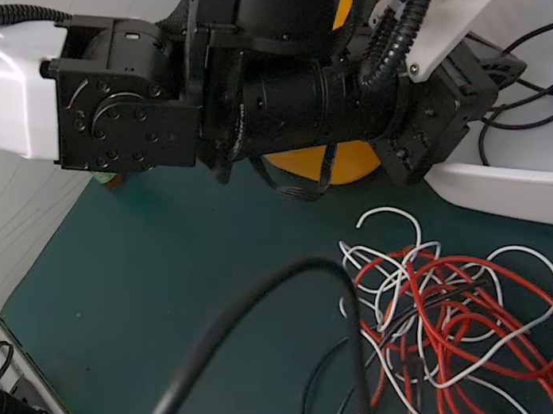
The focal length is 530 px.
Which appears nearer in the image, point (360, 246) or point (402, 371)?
point (402, 371)

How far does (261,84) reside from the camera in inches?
11.21

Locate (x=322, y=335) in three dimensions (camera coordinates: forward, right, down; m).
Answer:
(0.420, 0.029, 0.090)

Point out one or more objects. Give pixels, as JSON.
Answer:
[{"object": "black cable", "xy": [210, 341]}]

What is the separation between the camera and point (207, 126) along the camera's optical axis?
288 mm

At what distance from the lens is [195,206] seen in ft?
2.003

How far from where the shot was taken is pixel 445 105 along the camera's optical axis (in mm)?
317

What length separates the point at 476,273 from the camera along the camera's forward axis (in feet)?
1.278

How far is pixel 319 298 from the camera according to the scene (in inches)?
17.40

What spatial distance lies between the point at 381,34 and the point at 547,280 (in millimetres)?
168

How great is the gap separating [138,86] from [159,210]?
1.324 feet

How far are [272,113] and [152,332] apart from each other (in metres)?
0.306

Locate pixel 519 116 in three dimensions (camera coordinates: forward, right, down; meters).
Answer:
(0.440, 0.161, -0.059)

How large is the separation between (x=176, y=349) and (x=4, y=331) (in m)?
0.363

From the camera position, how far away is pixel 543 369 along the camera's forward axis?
1.062 feet

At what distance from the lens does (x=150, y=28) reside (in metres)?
0.276

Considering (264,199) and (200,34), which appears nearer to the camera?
(200,34)
